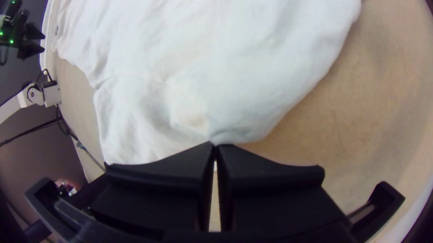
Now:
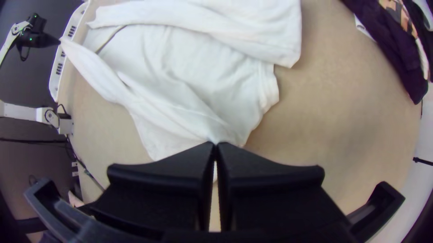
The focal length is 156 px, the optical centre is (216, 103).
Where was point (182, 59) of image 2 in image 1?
out of view
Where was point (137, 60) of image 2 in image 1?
out of view
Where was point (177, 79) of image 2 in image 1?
out of view
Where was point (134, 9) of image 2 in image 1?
out of view
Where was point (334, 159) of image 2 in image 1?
[422, 101]
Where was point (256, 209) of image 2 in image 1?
on the gripper
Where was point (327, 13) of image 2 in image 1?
out of view
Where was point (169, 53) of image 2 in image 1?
out of view
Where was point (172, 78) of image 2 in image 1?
out of view
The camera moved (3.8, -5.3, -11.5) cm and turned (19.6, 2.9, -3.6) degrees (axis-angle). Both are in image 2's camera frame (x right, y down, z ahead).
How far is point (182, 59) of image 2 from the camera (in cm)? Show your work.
Match in image 1: out of view, so can't triangulate
Depth by eye ≈ 22.5 cm
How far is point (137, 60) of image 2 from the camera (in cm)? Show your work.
Match in image 1: out of view, so can't triangulate
Depth by eye ≈ 25.4 cm
